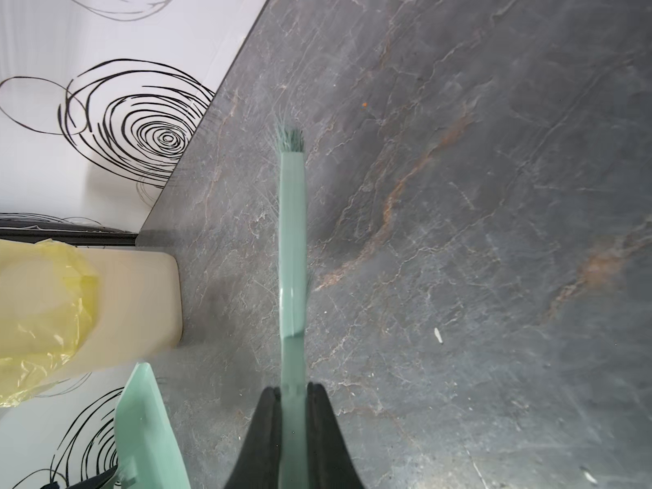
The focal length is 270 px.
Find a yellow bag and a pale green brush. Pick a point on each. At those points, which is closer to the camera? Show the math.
Yellow bag: at (14, 302), depth ≈ 35.7 cm
Pale green brush: at (291, 381), depth ≈ 8.6 cm
Depths: 8.6 < 35.7
Closer: pale green brush
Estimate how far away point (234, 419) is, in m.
0.37
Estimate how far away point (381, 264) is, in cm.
21.1
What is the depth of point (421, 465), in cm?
18.5
